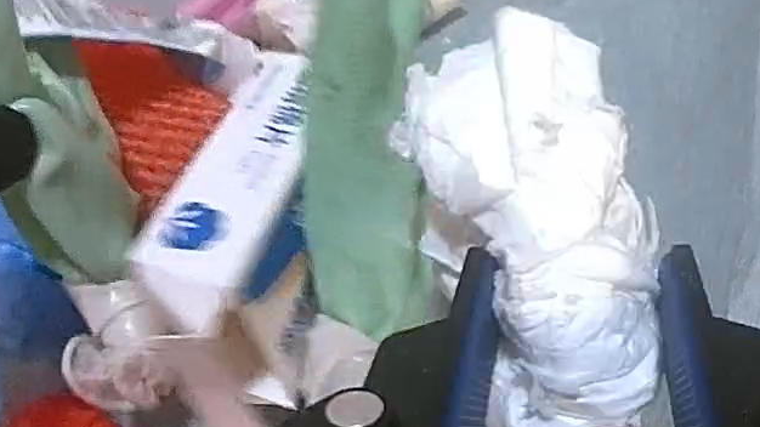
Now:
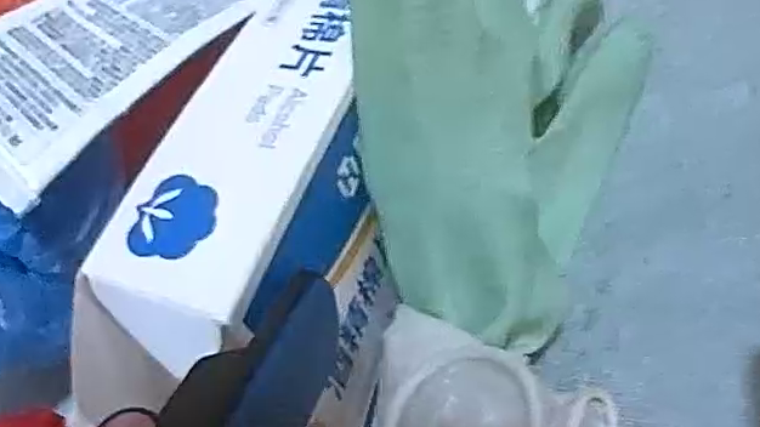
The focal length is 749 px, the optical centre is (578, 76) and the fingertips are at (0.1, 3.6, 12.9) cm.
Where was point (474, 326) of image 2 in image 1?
[368, 330]
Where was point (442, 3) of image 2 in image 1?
[363, 116]
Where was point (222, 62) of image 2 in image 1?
[217, 132]
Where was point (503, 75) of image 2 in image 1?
[398, 164]
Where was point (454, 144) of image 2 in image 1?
[363, 211]
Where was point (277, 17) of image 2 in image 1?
[253, 106]
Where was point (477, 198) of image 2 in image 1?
[376, 246]
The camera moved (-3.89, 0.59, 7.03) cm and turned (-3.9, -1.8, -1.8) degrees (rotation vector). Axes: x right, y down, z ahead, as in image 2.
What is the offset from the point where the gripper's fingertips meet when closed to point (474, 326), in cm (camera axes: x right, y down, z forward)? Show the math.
Match in image 1: (368, 330)
Lens distortion: too large to triangulate
Depth by eye ≈ 13.6 cm
Right of the camera ≈ -2.0 cm
Down from the camera ≈ 4.8 cm
From the fingertips = (right, down, depth) − fingertips = (-2.0, 4.8, 13.6) − (0.1, 3.6, 12.9) = (-2.1, 1.2, 0.7) cm
Would closing now pinch that exact spot? maybe
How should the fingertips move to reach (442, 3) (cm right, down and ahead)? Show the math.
Match in image 1: (363, 116)
Lens distortion: too large to triangulate
Depth by eye ≈ 13.8 cm
Right of the camera = (x − centre x) × depth / focal length = (442 − 578) × 13.8 / 749 = -2.5 cm
Down from the camera = (y − centre y) × depth / focal length = (3 − 76) × 13.8 / 749 = -1.3 cm
From the fingertips = (right, down, depth) − fingertips = (-2.5, -1.3, 13.8) − (0.1, 3.6, 12.9) = (-2.6, -4.9, 0.9) cm
Would closing now pinch that exact spot? no
